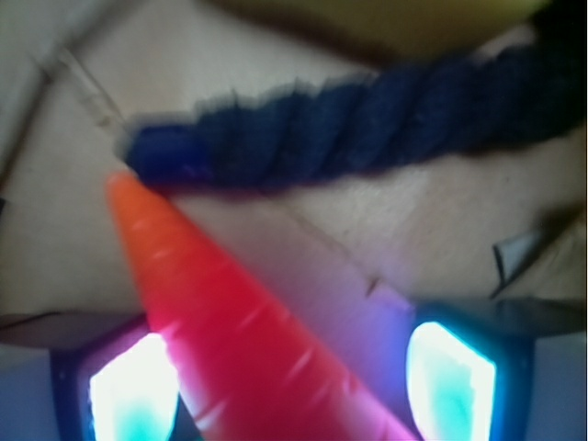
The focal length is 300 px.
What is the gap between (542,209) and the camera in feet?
0.263

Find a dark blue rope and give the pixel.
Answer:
(350, 128)

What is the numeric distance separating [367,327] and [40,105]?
10.4 cm

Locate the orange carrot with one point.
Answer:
(230, 322)

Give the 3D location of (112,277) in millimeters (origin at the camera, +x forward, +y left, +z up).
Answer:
(76, 43, -14)

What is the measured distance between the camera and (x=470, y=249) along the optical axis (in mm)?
79

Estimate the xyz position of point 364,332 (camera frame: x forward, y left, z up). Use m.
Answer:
(0.075, -0.021, -0.027)

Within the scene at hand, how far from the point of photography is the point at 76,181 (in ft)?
0.250

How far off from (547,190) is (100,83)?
5.01 inches

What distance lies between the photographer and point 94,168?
0.251ft

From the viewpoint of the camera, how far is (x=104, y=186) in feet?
0.251

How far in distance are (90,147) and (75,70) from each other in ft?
0.073

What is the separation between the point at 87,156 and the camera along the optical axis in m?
0.077

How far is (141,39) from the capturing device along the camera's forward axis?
78 mm

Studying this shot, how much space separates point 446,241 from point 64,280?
101mm

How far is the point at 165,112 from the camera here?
7.8 centimetres
